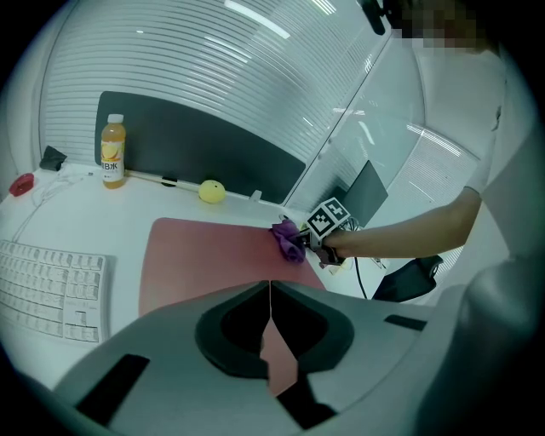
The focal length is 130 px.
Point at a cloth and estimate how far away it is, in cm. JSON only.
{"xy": [289, 241], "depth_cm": 40.9}
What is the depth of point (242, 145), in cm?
39.2
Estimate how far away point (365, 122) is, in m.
0.523
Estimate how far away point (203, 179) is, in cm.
41.9
